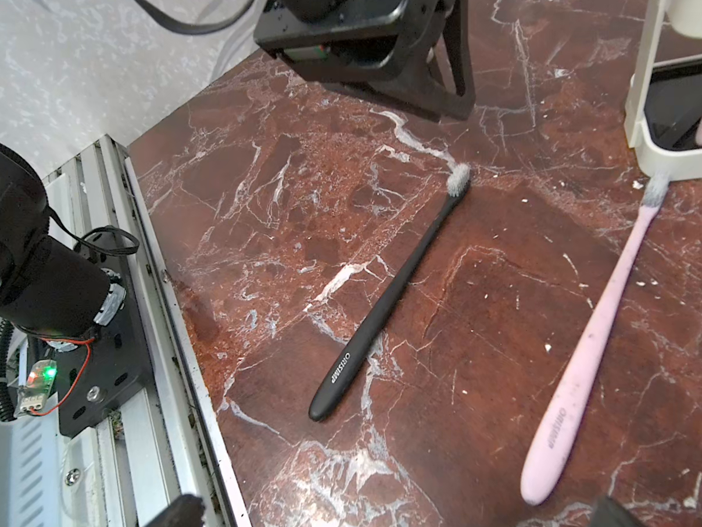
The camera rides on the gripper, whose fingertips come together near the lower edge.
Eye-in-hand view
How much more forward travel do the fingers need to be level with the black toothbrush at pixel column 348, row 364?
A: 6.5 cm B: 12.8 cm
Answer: B
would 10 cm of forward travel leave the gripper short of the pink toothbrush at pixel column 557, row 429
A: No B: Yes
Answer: A
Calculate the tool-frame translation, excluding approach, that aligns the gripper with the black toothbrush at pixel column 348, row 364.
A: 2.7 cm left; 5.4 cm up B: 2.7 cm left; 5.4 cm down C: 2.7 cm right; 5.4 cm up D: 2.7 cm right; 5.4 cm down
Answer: B
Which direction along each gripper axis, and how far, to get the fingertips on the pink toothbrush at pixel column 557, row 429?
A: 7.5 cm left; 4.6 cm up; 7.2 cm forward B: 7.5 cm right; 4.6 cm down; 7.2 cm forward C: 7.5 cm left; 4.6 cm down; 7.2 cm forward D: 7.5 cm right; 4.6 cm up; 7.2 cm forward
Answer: B
